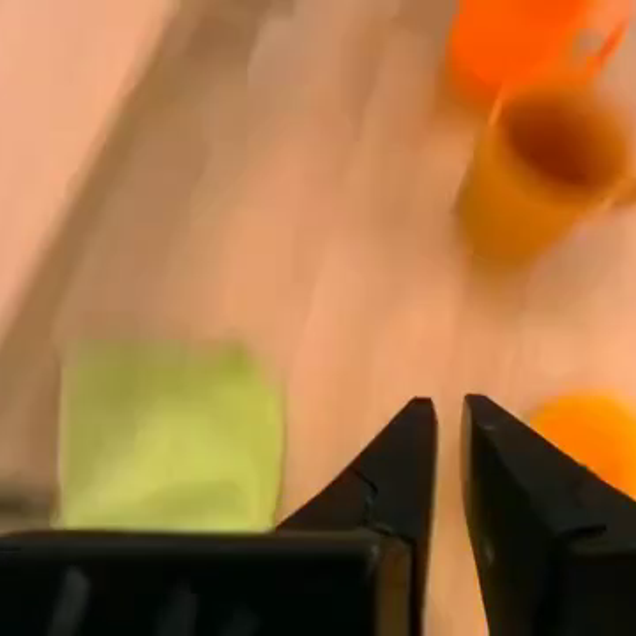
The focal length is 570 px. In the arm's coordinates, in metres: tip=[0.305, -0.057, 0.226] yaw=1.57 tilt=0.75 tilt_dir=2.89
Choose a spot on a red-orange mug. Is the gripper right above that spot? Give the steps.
Red-orange mug: at (530, 36)
Going straight down, the gripper lands at: (320, 504)
Gap right in the image ≈ 0.122 m
Gap up in the image ≈ 0.302 m
Image right, in the arm's axes = (cos(yaw), sin(yaw)) = (cos(1.57), sin(1.57)) = (0.001, 1.000)
Image up, in the arm's axes = (-sin(yaw), cos(yaw)) = (-1.000, 0.001)
Move = gap right × image right + gap up × image up = 0.122 × (0.001, 1.000) + 0.302 × (-1.000, 0.001) = (-0.302, 0.122) m
New position = tip + move = (0.305, -0.057) + (-0.302, 0.122) = (0.003, 0.065) m
Distance to move = √((-0.302)² + 0.122²) = 0.326 m
Lined up (within 0.02 m)? 0.326 ≥ 0.02, so no
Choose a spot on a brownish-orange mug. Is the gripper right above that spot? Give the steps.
Brownish-orange mug: at (548, 159)
Going straight down, the gripper lands at: (320, 504)
Gap right in the image ≈ 0.140 m
Gap up in the image ≈ 0.223 m
Image right, in the arm's axes = (cos(yaw), sin(yaw)) = (cos(1.57), sin(1.57)) = (0.001, 1.000)
Image up, in the arm's axes = (-sin(yaw), cos(yaw)) = (-1.000, 0.001)
Move = gap right × image right + gap up × image up = 0.140 × (0.001, 1.000) + 0.223 × (-1.000, 0.001) = (-0.223, 0.140) m
New position = tip + move = (0.305, -0.057) + (-0.223, 0.140) = (0.082, 0.083) m
Distance to move = √((-0.223)² + 0.140²) = 0.263 m
Lined up (within 0.02 m)? 0.263 ≥ 0.02, so no
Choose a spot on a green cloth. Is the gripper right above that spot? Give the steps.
Green cloth: at (168, 433)
Going straight down, the gripper lands at: (320, 504)
Gap right in the image ≈ -0.080 m
Gap up in the image ≈ 0.030 m
Image right, in the arm's axes = (cos(yaw), sin(yaw)) = (cos(1.57), sin(1.57)) = (0.001, 1.000)
Image up, in the arm's axes = (-sin(yaw), cos(yaw)) = (-1.000, 0.001)
Move = gap right × image right + gap up × image up = -0.080 × (0.001, 1.000) + 0.030 × (-1.000, 0.001) = (-0.030, -0.080) m
New position = tip + move = (0.305, -0.057) + (-0.030, -0.080) = (0.275, -0.137) m
Distance to move = √((-0.030)² + (-0.080)²) = 0.085 m
Lined up (within 0.02 m)? 0.085 ≥ 0.02, so no
